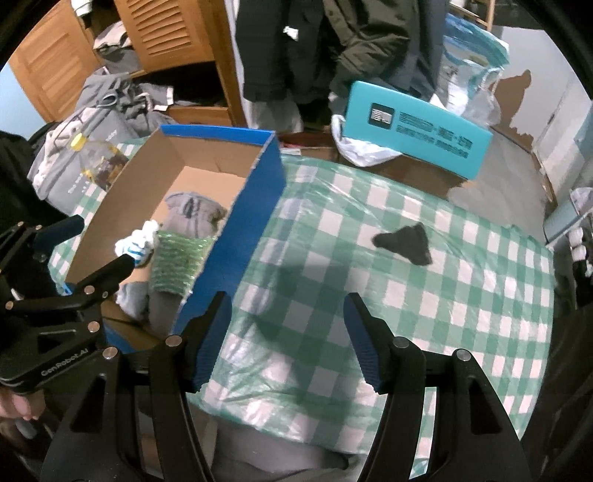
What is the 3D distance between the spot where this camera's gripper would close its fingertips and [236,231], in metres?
0.133

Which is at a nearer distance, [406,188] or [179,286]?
[179,286]

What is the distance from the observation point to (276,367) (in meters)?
0.248

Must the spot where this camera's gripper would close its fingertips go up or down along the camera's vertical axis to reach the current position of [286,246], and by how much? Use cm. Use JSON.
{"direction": "up", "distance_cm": 2.7}

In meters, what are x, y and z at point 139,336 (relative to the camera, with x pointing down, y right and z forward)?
(0.129, -0.198, 0.240)

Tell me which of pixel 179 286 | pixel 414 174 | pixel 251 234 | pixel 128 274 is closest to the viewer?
pixel 128 274

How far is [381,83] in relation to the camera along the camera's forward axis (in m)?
0.381

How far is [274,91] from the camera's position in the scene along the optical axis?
0.493 meters

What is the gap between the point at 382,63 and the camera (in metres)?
0.325

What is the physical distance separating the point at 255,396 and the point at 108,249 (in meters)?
0.313

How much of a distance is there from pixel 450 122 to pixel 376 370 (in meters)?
0.511

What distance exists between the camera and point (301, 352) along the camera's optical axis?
258mm

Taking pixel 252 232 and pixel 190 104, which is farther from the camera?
pixel 190 104

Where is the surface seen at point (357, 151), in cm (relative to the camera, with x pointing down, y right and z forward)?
(-19.6, 15.8, 46.6)

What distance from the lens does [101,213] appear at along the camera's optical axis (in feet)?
0.863

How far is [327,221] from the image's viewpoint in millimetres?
326

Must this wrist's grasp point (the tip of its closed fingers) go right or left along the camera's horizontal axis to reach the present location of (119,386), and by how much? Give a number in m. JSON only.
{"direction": "left", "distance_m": 0.056}

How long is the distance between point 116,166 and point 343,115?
1.679 feet

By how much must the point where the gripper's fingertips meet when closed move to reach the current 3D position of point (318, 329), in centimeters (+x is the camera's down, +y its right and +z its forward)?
(7.7, 3.9, 14.1)

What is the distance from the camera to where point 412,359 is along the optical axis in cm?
6.3

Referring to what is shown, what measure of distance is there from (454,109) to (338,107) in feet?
1.005

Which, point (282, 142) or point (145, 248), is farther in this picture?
point (282, 142)

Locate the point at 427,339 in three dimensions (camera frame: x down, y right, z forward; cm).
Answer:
(14.0, 19.8, 25.5)

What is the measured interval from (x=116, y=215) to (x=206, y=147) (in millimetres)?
186

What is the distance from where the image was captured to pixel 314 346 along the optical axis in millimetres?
262

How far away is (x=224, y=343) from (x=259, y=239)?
0.493ft

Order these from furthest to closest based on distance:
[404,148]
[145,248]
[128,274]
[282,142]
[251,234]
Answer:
1. [282,142]
2. [404,148]
3. [145,248]
4. [251,234]
5. [128,274]
